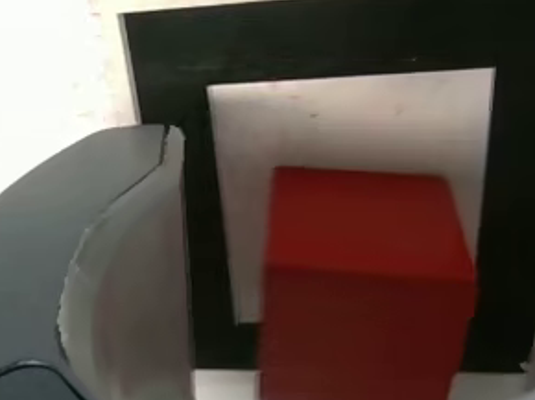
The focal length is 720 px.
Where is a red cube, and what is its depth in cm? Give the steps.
Position in the image: (369, 268)
Endpoints: (264, 288), (474, 301)
Apparent size = √((474 - 264)² + (301 - 288)²) = 210 px
Real size ≈ 4.0 cm
Depth = focal length · real size / apparent size = 720 · 4.0 / 210 = 13.7 cm
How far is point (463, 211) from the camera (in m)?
0.171
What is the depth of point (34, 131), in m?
0.179
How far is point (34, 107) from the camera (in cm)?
17.5
